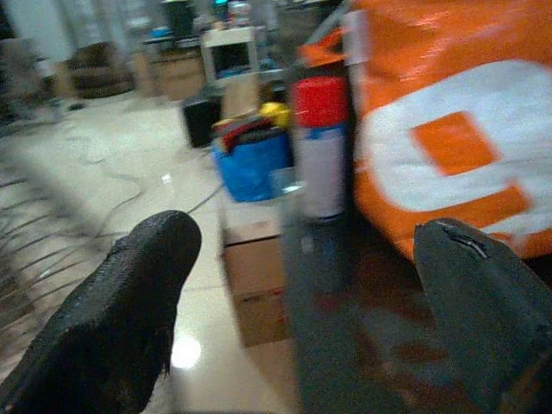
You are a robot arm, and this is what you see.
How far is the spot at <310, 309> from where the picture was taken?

~15.8 in

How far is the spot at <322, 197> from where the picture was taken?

~21.2 in

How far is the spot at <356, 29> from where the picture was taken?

~14.7 in

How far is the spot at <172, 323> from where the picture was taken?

~3.1 in

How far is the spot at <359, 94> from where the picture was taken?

~16.7 in

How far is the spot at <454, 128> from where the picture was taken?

~13.7 in

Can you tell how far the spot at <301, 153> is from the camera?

~20.6 in

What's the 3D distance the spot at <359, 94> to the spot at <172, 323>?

~15.8 in

